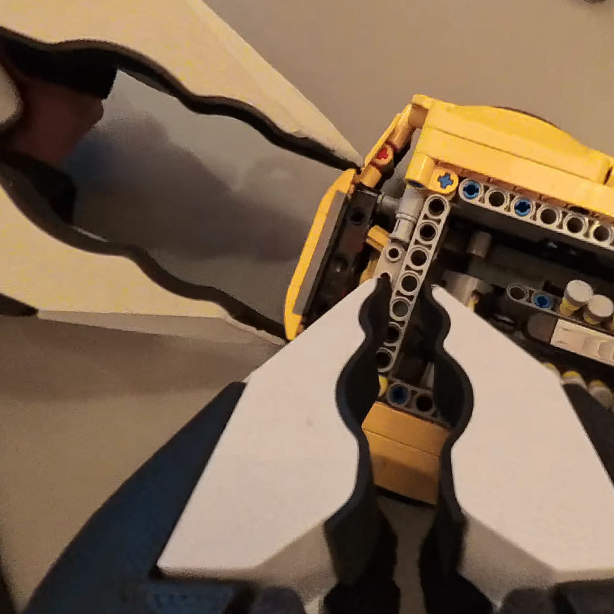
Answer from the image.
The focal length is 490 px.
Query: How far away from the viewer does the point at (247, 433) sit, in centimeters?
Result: 8.7 cm
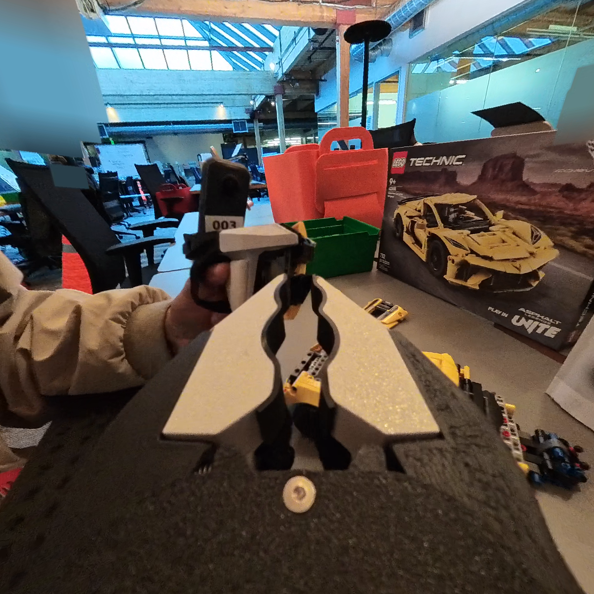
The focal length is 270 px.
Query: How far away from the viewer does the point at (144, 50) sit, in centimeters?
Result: 523.9 cm
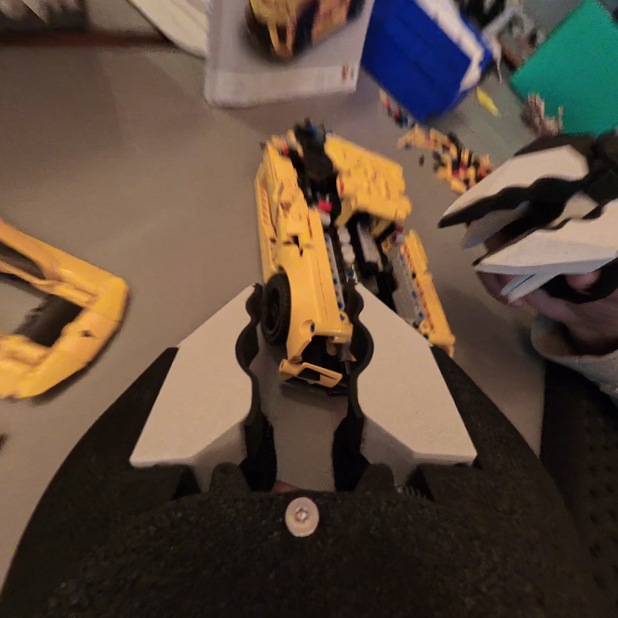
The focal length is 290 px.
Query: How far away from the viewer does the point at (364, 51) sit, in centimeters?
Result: 47.3 cm
